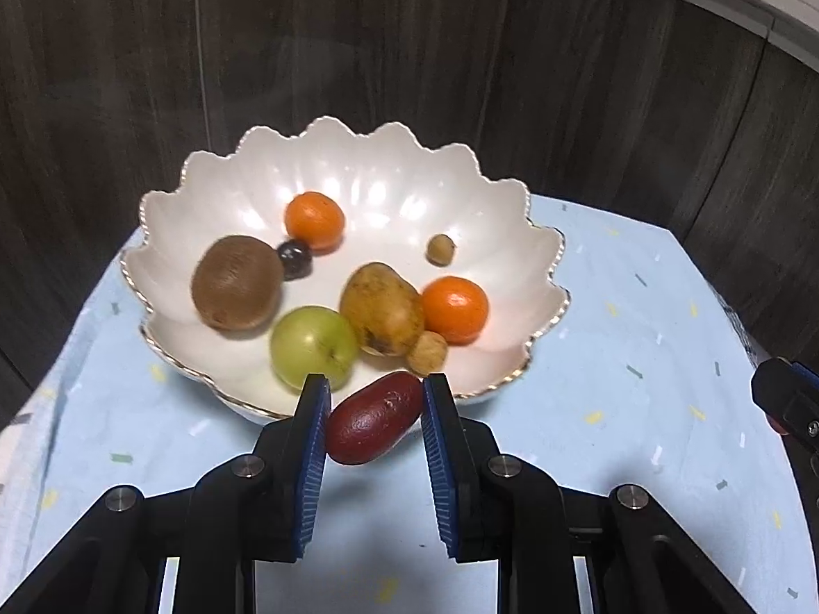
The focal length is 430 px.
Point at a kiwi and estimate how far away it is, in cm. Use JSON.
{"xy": [236, 282], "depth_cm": 23.8}
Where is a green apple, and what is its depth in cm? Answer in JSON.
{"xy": [312, 348], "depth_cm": 21.4}
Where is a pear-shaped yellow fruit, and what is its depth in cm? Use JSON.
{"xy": [382, 308], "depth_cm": 23.3}
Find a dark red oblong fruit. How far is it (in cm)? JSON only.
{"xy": [374, 419], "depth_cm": 11.2}
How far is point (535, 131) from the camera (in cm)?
58.0
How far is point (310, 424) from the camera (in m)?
0.094
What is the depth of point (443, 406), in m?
0.104
